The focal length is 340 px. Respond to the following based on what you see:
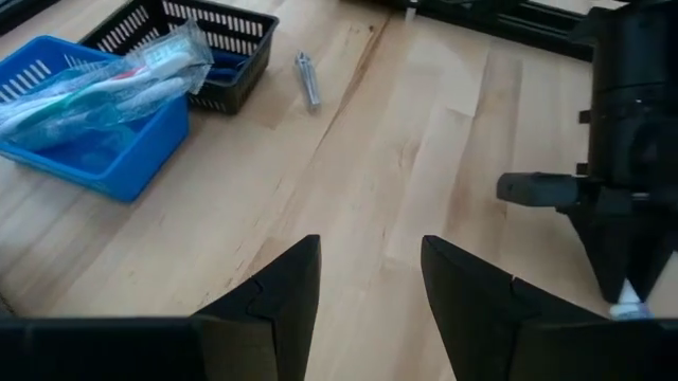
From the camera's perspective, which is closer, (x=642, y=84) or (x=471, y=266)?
(x=471, y=266)

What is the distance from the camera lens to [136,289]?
0.810 feet

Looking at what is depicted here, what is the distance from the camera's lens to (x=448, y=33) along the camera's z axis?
1.463 feet

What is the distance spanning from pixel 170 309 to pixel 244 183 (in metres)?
0.115

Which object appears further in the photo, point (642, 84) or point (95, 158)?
point (95, 158)

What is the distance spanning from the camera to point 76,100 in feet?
0.860

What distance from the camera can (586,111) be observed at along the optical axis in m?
0.266

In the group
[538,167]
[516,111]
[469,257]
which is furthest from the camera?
[516,111]

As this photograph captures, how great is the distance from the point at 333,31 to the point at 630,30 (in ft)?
0.997

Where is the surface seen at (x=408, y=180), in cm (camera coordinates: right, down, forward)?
(6.1, -1.2, 31.7)

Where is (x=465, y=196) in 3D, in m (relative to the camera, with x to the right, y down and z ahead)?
(0.113, 0.002, 0.312)

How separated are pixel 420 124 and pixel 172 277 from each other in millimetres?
267

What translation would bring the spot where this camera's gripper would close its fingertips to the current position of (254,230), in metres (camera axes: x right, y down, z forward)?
(-0.081, 0.011, 0.170)

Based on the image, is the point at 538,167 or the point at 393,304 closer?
the point at 393,304

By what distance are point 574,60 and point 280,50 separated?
373mm

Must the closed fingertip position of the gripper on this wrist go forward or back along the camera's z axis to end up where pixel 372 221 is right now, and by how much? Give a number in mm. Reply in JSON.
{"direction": "forward", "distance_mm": 182}

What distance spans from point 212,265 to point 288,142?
0.134 meters

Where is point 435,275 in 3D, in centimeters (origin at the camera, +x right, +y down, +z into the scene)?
(2.5, 2.2, 9.2)

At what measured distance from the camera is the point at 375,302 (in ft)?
0.838

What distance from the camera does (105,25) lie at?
32.3 centimetres

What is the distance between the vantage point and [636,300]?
254mm

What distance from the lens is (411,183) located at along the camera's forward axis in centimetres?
31.5

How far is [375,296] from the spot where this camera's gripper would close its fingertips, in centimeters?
16.0

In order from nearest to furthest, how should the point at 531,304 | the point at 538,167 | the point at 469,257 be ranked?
1. the point at 531,304
2. the point at 469,257
3. the point at 538,167

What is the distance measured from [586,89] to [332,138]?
318 mm

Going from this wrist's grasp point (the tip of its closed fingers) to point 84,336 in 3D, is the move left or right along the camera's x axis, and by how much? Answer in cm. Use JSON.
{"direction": "left", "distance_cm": 3.6}

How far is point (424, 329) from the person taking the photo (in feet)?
0.813
